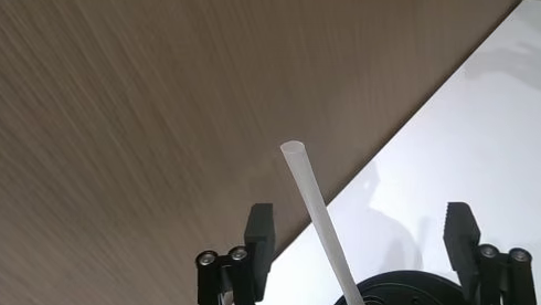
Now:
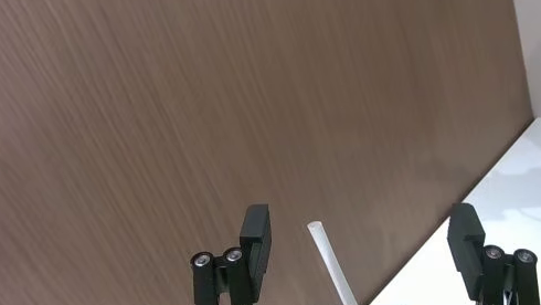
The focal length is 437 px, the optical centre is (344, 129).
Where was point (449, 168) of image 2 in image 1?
[432, 48]
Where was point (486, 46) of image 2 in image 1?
out of view
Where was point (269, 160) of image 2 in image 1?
[221, 26]
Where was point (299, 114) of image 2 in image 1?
out of view
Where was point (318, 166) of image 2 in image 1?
[285, 37]
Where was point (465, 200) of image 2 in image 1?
[443, 86]
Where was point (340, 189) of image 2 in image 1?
[310, 68]
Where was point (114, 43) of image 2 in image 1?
out of view
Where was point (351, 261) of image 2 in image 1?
[317, 153]
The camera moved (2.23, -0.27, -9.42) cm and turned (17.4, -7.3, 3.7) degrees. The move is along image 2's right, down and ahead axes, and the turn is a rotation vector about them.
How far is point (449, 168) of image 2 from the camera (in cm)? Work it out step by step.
Same point in image 1: (432, 48)
Lens distortion: small
Without the rotation = (432, 48) rotated by (-17.4, 7.3, -3.7) degrees = (489, 174)
Shift in x = 489 - 449 = 40 px
Pixels from centre = 489 - 344 = 145 px
Depth = (focal length · move right - pixels from centre · move ahead) / shift = (437 · 2.23 - 145 · (-9.42)) / 40 = (974.51 - (-1365.9)) / 40 = 2340.41 / 40 = 58.5 cm
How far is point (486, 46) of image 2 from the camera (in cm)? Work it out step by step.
Same point in image 1: out of view, so can't triangulate
Depth ≈ 63.3 cm
